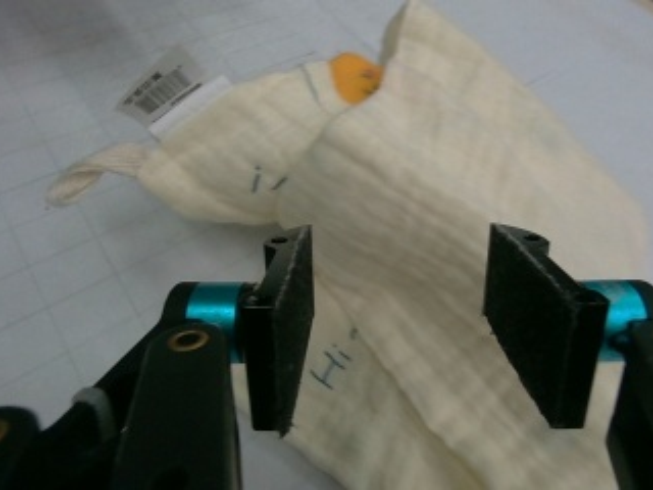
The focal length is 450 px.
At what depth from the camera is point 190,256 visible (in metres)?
0.176

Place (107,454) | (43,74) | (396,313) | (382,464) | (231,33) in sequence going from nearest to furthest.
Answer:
1. (107,454)
2. (382,464)
3. (396,313)
4. (43,74)
5. (231,33)

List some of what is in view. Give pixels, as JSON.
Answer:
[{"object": "barcode label", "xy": [168, 86]}]

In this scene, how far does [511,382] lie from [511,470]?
2.7 cm

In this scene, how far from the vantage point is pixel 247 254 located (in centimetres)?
17.8

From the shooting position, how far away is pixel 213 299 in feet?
0.254

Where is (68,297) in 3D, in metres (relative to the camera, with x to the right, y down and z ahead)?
(-0.091, 0.019, 0.163)

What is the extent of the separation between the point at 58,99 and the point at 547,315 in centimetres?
23.2

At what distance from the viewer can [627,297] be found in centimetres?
6.9

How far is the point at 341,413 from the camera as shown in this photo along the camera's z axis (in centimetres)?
14.7

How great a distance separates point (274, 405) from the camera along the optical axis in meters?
0.070

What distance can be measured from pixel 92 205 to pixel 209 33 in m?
0.126

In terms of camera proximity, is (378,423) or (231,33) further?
(231,33)

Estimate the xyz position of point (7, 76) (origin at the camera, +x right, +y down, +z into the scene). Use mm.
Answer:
(-152, -81, 221)

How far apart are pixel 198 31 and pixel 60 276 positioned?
0.521ft

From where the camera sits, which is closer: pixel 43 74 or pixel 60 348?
pixel 60 348

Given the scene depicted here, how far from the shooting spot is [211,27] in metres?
0.256

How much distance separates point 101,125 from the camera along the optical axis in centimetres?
20.9
